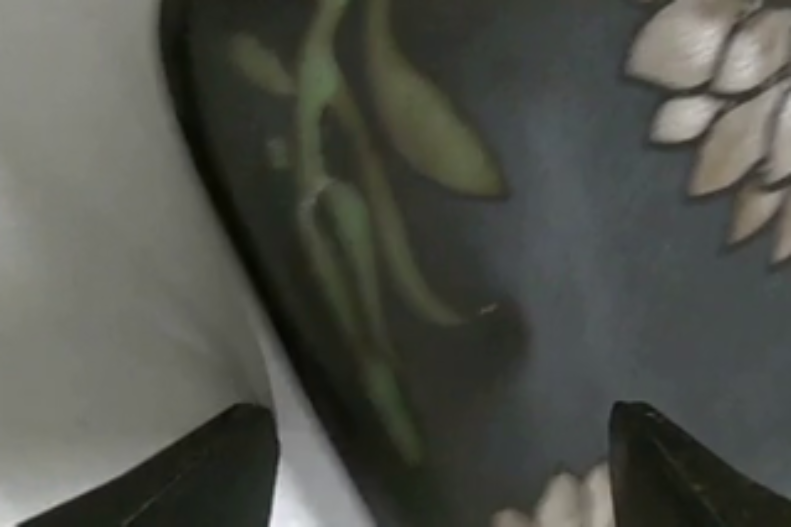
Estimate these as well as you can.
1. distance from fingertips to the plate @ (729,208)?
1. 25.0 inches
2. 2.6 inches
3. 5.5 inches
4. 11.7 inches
2
